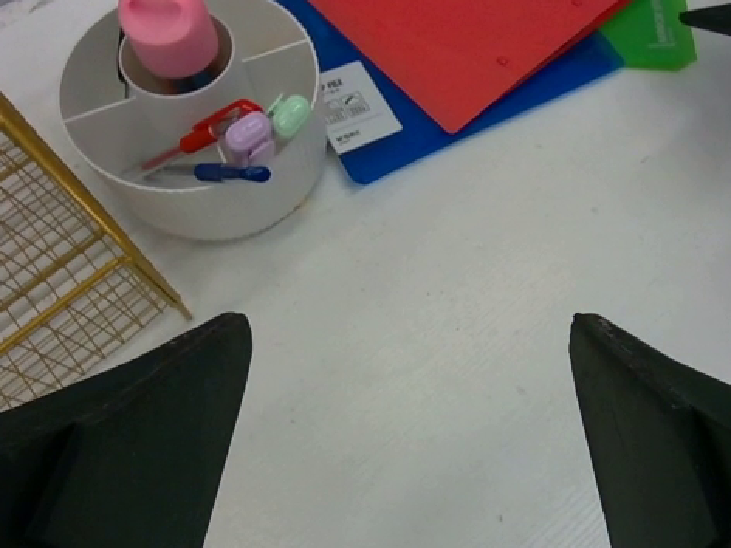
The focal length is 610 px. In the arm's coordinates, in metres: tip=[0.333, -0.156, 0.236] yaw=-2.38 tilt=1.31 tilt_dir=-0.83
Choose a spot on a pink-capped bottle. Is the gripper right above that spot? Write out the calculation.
Pink-capped bottle: pixel (168, 28)
Where the gripper would land: (398, 450)
Error right in the image ≈ -0.117 m
Error up in the image ≈ 0.179 m
Image right, in the arm's axes = (cos(yaw), sin(yaw)) = (cos(-2.38), sin(-2.38)) = (-0.724, -0.690)
Image up, in the arm's axes = (-sin(yaw), cos(yaw)) = (0.690, -0.724)
Move = error right × image right + error up × image up = -0.117 × (-0.724, -0.690) + 0.179 × (0.690, -0.724) = (0.208, -0.049) m
Goal = tip + move = (0.333, -0.156) + (0.208, -0.049) = (0.541, -0.205) m
Distance to move = √(0.208² + (-0.049)²) = 0.214 m
Lined up (within 0.02 m)? 0.214 ≥ 0.02, so no
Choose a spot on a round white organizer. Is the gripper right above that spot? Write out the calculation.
Round white organizer: pixel (226, 211)
Where the gripper would land: (398, 450)
Error right in the image ≈ -0.104 m
Error up in the image ≈ 0.128 m
Image right, in the arm's axes = (cos(yaw), sin(yaw)) = (cos(-2.38), sin(-2.38)) = (-0.724, -0.690)
Image up, in the arm's axes = (-sin(yaw), cos(yaw)) = (0.690, -0.724)
Move = error right × image right + error up × image up = -0.104 × (-0.724, -0.690) + 0.128 × (0.690, -0.724) = (0.164, -0.021) m
Goal = tip + move = (0.333, -0.156) + (0.164, -0.021) = (0.497, -0.177) m
Distance to move = √(0.164² + (-0.021)²) = 0.165 m
Lined up (within 0.02 m)? 0.165 ≥ 0.02, so no
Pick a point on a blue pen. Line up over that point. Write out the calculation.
Blue pen: pixel (229, 172)
Where the gripper would land: (398, 450)
Error right in the image ≈ -0.088 m
Error up in the image ≈ 0.120 m
Image right, in the arm's axes = (cos(yaw), sin(yaw)) = (cos(-2.38), sin(-2.38)) = (-0.724, -0.690)
Image up, in the arm's axes = (-sin(yaw), cos(yaw)) = (0.690, -0.724)
Move = error right × image right + error up × image up = -0.088 × (-0.724, -0.690) + 0.120 × (0.690, -0.724) = (0.147, -0.026) m
Goal = tip + move = (0.333, -0.156) + (0.147, -0.026) = (0.480, -0.182) m
Distance to move = √(0.147² + (-0.026)²) = 0.149 m
Lined up already (within 0.02 m)? 0.149 ≥ 0.02, so no
